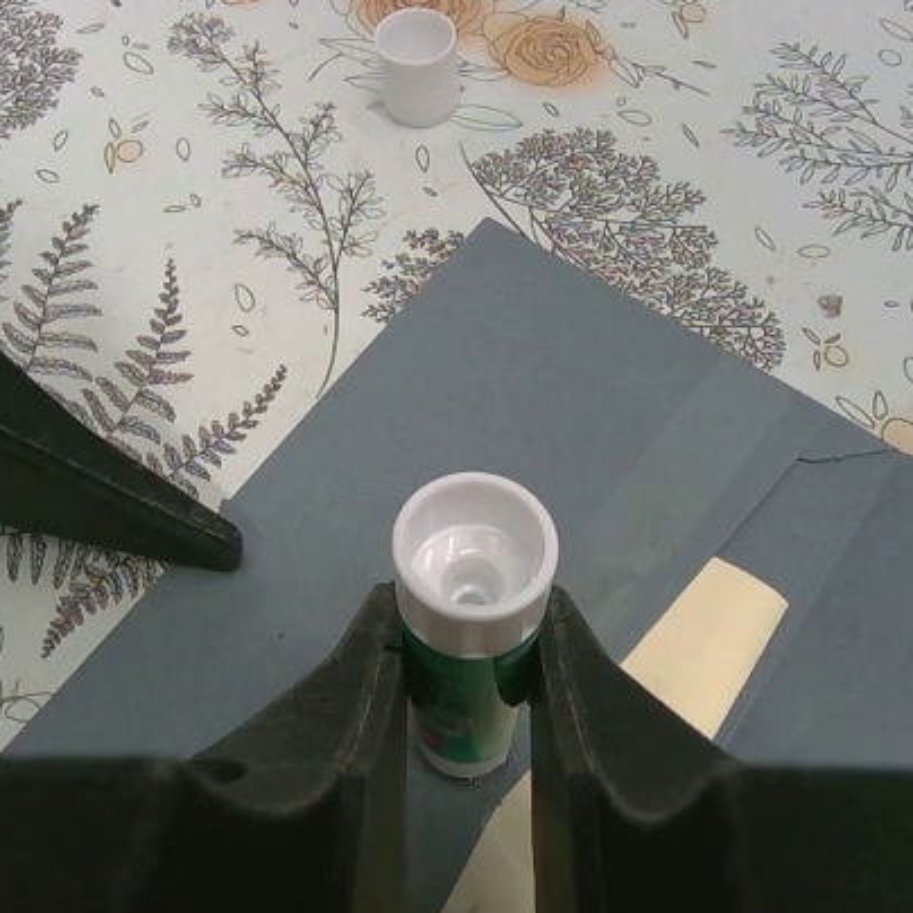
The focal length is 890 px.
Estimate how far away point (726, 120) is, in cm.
23.1
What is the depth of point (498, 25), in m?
0.247
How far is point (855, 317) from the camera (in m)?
0.206
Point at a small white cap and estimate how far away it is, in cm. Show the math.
Pixel: (416, 41)
Edge pixels: (380, 68), (457, 68)
Apparent span = 457 - 380 = 77 px
Physical span: about 1.9 cm
Depth = focal length * physical span / apparent span = 890 * 1.9 / 77 = 22.0 cm
